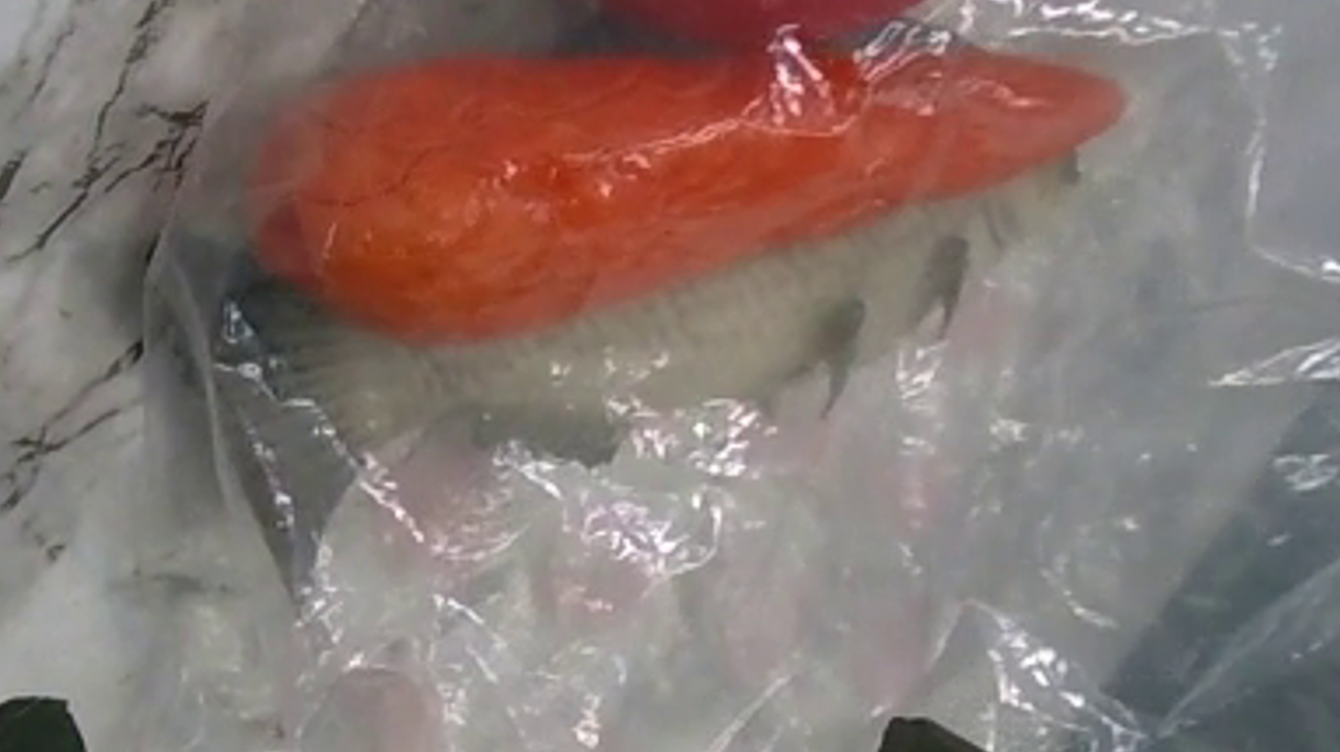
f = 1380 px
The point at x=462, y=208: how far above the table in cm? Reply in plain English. It's 3.7 cm up.
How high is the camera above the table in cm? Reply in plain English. It's 17.2 cm up.
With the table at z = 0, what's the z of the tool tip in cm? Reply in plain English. The drop is 6.9 cm.
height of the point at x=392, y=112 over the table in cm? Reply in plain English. Its height is 2.2 cm.
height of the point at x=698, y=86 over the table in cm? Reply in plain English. Its height is 4.2 cm.
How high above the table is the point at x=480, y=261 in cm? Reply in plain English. Its height is 3.8 cm.
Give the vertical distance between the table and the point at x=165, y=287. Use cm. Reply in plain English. Its height is 0.0 cm.
